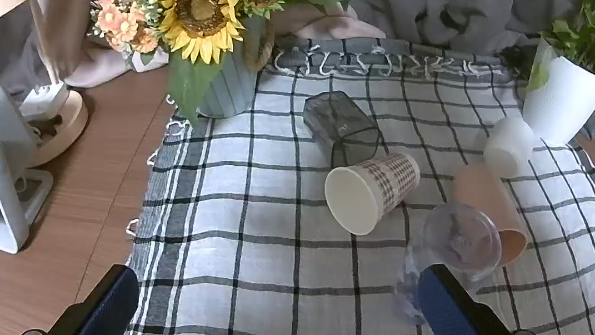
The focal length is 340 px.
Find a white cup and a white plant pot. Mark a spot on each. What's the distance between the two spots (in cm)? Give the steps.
White cup: pixel (360, 192), depth ≈ 32.2 cm
White plant pot: pixel (564, 94), depth ≈ 36.5 cm
Difference across the image ≈ 37.0 cm
Depth difference = 36.5 - 32.2 = 4.3 cm
Straight-line distance = √(difference across the image² + depth difference²) = √(37.0² + 4.3²) = 37.2 cm
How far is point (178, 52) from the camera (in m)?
0.353
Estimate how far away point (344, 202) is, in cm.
34.7
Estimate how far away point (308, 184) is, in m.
0.407
